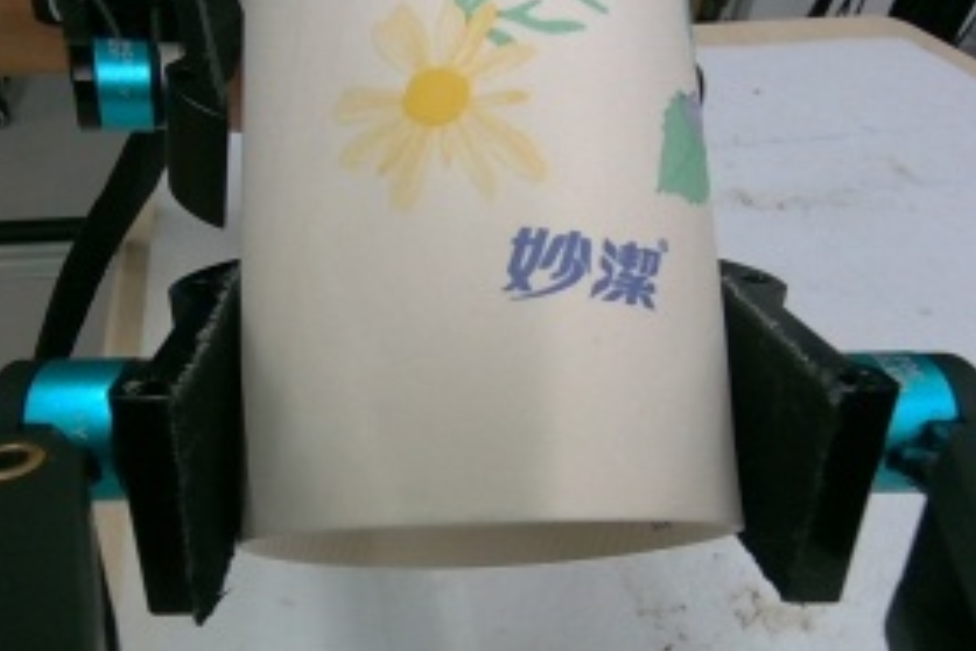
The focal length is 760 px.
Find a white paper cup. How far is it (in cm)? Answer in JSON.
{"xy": [488, 365], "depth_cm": 7.5}
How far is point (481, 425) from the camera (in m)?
0.074
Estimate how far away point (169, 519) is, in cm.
7.7
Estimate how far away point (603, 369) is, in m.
0.076
